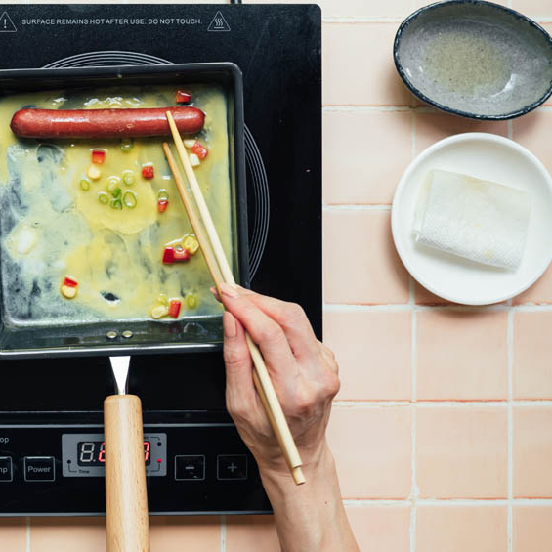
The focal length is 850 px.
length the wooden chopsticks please 22.4cm
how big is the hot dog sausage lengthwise 11.6cm
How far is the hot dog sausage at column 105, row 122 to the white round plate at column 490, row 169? 26.6cm
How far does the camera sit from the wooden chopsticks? 48.2cm
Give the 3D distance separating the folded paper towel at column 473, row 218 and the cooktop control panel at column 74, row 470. 31.3cm
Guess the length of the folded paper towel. 7.5cm
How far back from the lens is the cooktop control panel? 55.2cm
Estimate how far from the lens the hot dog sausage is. 51.3cm
